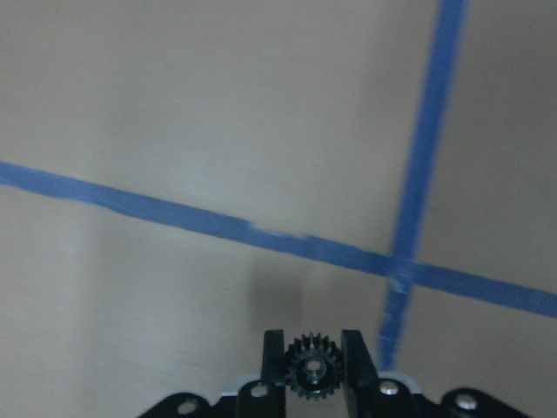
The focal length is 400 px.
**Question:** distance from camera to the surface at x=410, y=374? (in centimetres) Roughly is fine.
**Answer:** 18 centimetres.

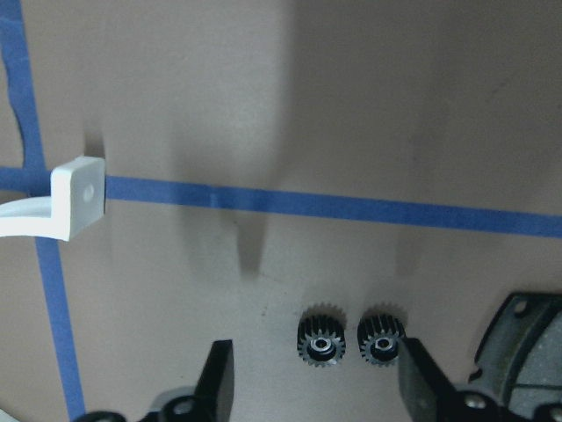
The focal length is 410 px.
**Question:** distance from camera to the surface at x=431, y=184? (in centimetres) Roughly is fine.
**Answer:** 16 centimetres.

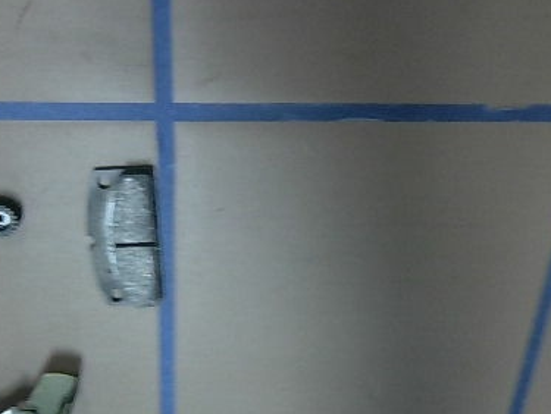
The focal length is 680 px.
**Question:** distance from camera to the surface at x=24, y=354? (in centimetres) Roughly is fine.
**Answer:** 43 centimetres.

